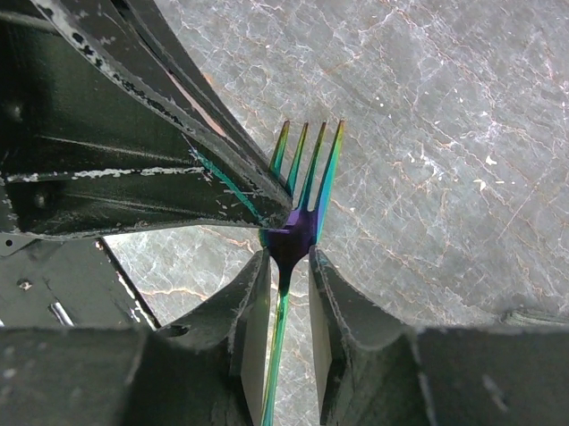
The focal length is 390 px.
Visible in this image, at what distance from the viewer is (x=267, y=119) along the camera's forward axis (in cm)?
36.6

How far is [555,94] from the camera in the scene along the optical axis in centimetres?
36.7

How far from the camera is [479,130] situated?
1.203 ft

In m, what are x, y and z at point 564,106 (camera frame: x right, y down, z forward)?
(0.272, -0.104, 0.367)

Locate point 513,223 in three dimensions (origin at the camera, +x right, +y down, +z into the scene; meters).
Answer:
(0.222, 0.010, 0.367)

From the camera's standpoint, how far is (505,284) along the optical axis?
36.7 centimetres

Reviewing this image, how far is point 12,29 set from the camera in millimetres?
83

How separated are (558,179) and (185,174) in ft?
1.276

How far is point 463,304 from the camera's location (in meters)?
0.367

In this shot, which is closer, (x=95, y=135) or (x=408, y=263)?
(x=95, y=135)

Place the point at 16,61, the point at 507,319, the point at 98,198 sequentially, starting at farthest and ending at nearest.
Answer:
the point at 507,319 → the point at 98,198 → the point at 16,61

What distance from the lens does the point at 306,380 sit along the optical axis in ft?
1.203

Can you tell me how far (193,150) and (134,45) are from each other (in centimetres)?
3.1

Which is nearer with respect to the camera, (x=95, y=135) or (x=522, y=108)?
(x=95, y=135)

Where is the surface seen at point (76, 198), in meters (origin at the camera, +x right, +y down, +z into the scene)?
(-0.063, -0.004, 0.118)

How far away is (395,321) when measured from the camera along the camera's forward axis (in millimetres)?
82

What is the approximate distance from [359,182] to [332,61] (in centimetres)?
11.9

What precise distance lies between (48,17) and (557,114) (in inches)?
17.00

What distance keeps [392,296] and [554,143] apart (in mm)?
217

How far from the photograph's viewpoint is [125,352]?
0.033 meters

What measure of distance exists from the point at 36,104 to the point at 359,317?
9.3cm

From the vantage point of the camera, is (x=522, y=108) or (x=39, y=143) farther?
(x=522, y=108)

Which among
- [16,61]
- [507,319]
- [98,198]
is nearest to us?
[16,61]
